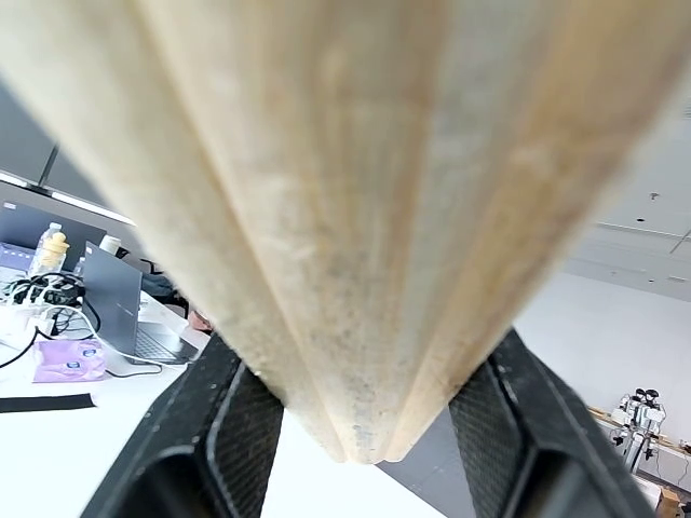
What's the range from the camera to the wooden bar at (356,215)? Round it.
4 cm
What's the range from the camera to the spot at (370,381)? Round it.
7 cm
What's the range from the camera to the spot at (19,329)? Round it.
68 cm
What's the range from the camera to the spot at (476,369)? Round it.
7 cm
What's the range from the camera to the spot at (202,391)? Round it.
6 cm
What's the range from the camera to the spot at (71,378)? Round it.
64 cm
